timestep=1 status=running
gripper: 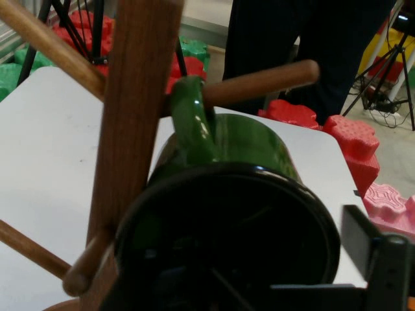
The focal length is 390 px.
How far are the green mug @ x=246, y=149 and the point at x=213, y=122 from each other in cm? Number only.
2.4
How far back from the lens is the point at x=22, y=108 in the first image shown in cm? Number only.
65.5
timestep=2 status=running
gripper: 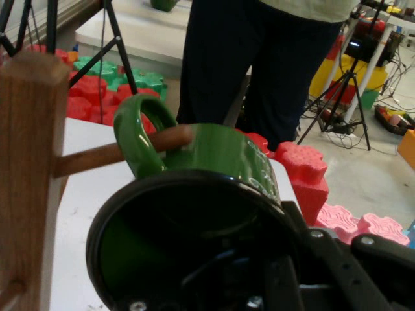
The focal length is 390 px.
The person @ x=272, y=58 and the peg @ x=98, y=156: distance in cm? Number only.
95.2
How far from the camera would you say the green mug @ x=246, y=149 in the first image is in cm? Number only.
16.4
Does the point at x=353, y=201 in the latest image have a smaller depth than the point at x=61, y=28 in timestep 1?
No.
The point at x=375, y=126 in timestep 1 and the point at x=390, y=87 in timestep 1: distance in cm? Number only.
56.5
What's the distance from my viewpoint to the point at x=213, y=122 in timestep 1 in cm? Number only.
17.9
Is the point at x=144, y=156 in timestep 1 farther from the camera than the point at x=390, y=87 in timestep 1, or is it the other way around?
point at x=390, y=87 in timestep 1
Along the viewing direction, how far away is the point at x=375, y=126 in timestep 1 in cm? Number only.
234.1
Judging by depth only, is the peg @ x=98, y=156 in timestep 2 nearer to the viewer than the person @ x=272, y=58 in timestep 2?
Yes.
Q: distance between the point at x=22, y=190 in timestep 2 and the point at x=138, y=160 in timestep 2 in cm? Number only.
6.6
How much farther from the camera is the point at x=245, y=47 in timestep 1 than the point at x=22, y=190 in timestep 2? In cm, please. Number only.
87.5
